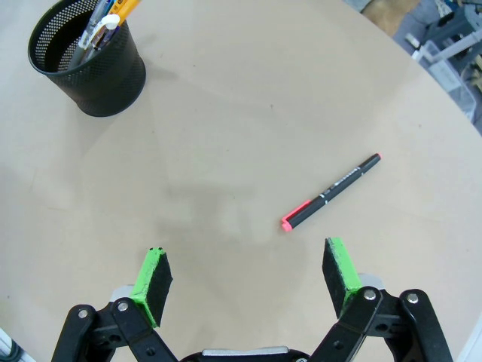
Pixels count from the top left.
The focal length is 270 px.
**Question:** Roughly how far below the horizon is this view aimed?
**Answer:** 80 degrees

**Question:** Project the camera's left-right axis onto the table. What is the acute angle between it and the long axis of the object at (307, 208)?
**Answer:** 34 degrees

